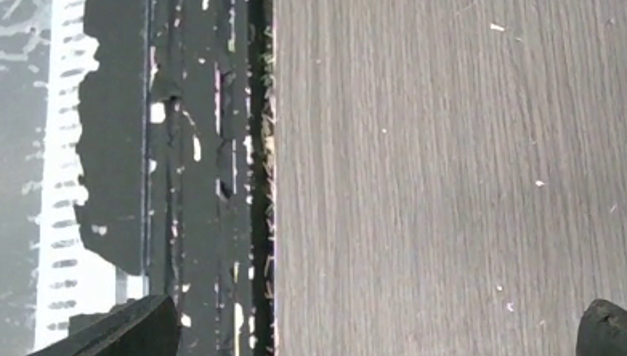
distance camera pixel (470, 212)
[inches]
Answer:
12.1 in
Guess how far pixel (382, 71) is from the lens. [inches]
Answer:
13.5 in
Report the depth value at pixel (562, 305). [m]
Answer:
0.281 m
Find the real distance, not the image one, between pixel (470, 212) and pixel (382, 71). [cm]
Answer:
8.4 cm
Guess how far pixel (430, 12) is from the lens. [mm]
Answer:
340 mm
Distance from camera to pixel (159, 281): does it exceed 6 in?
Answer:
yep
